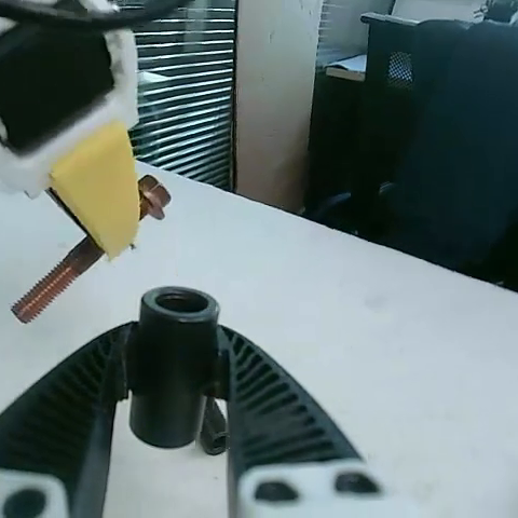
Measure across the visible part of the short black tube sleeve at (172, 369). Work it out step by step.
Actual size ≈ 4.4 cm
Edge pixels: (171, 448), (174, 286)
Apparent size = √((174 - 171)² + (448 - 286)²) = 162 px
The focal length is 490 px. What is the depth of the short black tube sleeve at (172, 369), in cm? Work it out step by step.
Depth = focal length · actual size / apparent size = 490 · 4.4 / 162 = 13.3 cm
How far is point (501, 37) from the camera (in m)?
0.514
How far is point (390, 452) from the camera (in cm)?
27.6
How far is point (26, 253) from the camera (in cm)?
42.1
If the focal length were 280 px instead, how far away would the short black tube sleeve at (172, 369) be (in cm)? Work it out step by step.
Depth = focal length · actual size / apparent size = 280 · 4.4 / 162 = 7.6 cm
